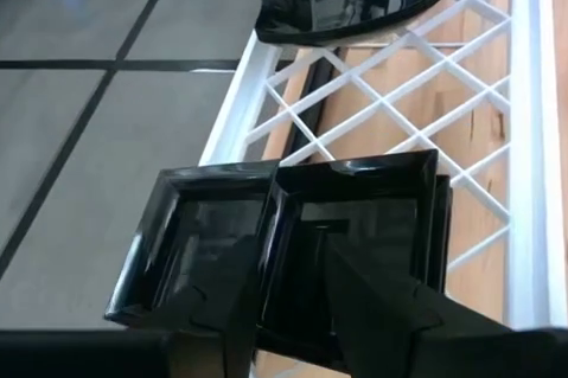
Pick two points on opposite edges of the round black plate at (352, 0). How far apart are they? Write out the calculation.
Actual size ~ 7.7 cm
Opposite edges: (260, 9), (427, 9)
Size in the image = 427 - 260 = 167 px
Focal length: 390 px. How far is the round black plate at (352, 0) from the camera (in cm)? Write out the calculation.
Depth = focal length * actual size / size in the image = 390 * 7.7 / 167 = 18.0 cm
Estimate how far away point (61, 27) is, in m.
2.24
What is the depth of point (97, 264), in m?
1.34
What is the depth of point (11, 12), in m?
2.50
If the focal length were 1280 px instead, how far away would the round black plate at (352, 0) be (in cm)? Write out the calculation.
Depth = focal length * actual size / size in the image = 1280 * 7.7 / 167 = 59.0 cm
